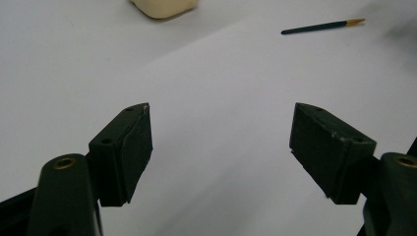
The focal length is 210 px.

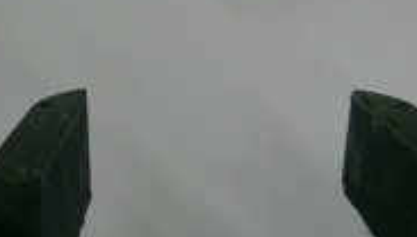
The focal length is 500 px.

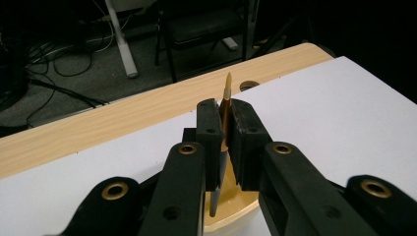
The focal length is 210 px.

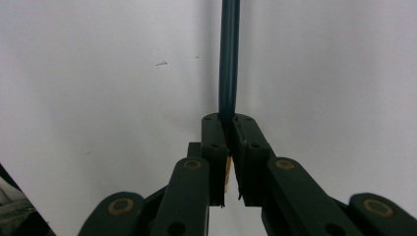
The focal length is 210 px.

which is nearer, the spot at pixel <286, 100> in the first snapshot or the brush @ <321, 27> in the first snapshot The spot at pixel <286, 100> in the first snapshot, by the look of it.
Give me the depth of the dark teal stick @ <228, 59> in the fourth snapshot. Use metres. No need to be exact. Roughly 0.09 meters from the viewpoint.
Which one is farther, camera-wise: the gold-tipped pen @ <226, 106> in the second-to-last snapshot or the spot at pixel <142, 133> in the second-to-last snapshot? The spot at pixel <142, 133> in the second-to-last snapshot sits farther back.
